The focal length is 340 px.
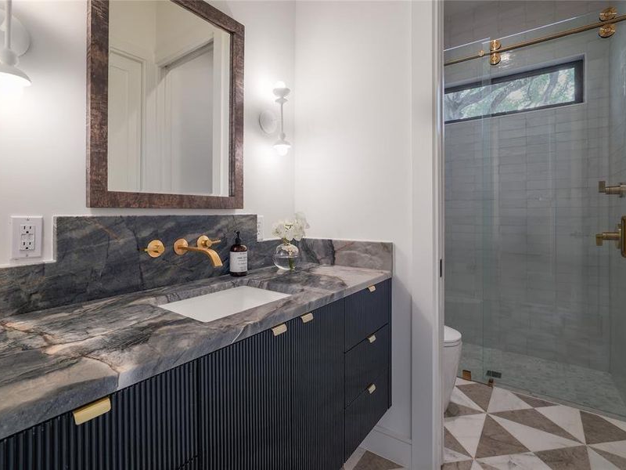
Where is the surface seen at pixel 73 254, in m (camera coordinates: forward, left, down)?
(1.04, 0.73, 0.06)

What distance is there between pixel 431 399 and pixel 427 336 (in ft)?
0.91

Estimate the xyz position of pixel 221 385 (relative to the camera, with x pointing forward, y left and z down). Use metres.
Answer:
(0.80, 0.22, 0.35)

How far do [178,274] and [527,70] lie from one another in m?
2.70

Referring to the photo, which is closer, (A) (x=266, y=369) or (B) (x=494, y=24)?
(A) (x=266, y=369)

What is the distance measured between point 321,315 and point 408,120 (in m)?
1.00

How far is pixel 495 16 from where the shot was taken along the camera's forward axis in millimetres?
2613

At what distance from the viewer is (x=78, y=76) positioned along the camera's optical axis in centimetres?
107

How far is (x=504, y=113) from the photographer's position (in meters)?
2.55

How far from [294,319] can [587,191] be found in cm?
235

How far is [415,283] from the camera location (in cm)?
157

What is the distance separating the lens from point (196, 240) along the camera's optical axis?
4.61 feet

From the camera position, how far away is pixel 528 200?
8.25 ft

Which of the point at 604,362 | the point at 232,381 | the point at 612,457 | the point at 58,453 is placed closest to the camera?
the point at 58,453

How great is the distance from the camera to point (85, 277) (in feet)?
3.48

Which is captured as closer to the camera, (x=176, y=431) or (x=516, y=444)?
(x=176, y=431)

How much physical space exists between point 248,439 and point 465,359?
2.16 m

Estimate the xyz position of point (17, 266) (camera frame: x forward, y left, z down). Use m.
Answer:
(0.93, 0.81, 0.09)

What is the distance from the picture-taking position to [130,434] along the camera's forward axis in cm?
63

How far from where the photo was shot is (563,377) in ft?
7.50

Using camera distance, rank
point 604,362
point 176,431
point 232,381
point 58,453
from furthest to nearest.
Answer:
point 604,362
point 232,381
point 176,431
point 58,453

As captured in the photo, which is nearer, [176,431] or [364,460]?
[176,431]

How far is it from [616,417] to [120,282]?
2606 mm
